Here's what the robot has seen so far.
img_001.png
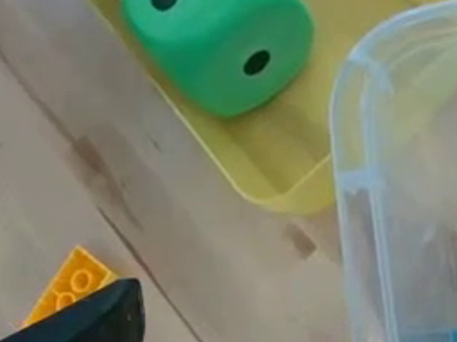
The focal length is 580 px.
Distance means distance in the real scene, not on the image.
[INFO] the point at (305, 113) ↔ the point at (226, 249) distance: 9.3 centimetres
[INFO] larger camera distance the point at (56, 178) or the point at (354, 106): the point at (56, 178)
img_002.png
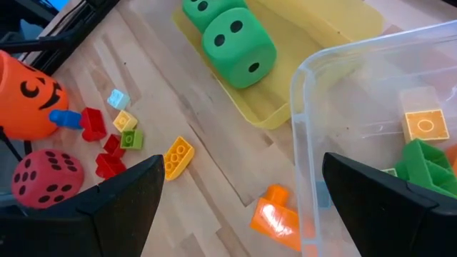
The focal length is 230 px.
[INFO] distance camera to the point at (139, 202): 8.1 centimetres
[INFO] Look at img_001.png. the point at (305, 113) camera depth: 35.0 centimetres
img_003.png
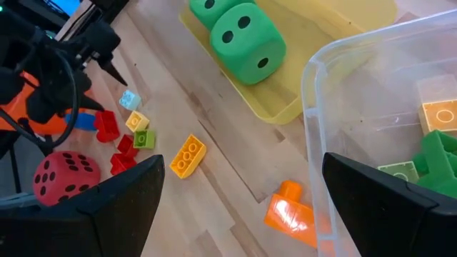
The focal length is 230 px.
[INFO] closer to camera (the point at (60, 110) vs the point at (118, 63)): the point at (60, 110)
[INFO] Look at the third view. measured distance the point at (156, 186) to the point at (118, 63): 51.9 centimetres
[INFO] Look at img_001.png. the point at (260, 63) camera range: 32.5 centimetres
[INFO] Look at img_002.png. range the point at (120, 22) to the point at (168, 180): 40.7 centimetres
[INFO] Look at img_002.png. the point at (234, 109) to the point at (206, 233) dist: 18.6 centimetres
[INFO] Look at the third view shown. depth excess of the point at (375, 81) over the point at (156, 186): 19.1 centimetres
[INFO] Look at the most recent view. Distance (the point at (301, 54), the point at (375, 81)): 10.5 centimetres
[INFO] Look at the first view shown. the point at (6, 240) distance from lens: 41.2 centimetres
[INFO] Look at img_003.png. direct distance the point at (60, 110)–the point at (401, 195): 42.9 centimetres
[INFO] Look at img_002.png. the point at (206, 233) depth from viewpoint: 33.0 centimetres
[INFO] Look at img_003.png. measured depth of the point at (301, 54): 33.9 centimetres
